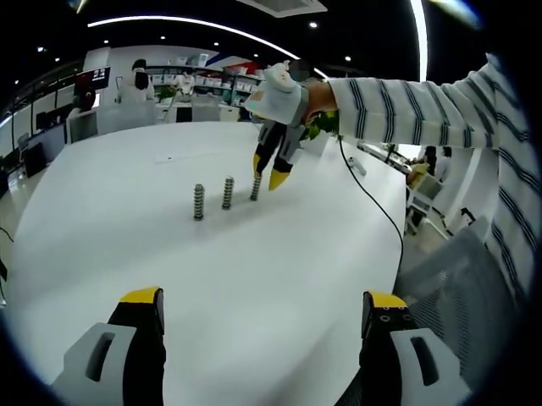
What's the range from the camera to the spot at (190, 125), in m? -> About 0.868 metres.
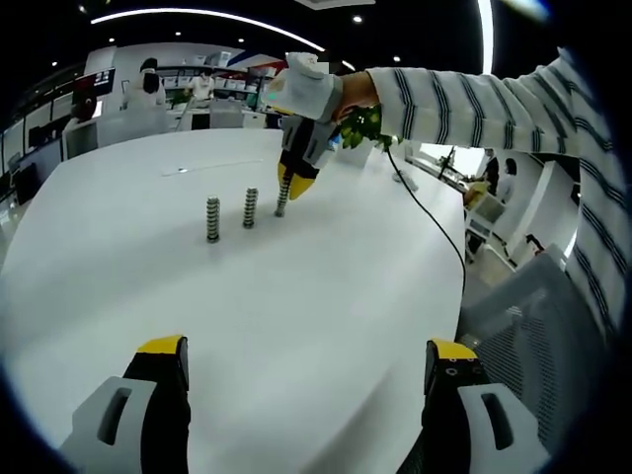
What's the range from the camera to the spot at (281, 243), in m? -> About 0.272 metres.
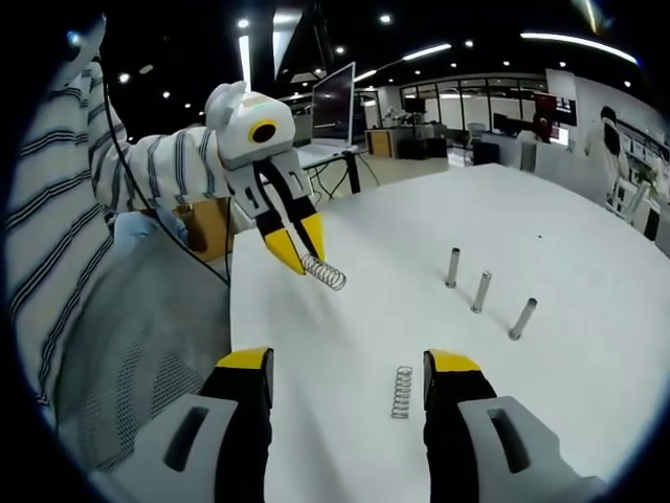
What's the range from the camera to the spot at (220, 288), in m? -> About 0.348 metres.
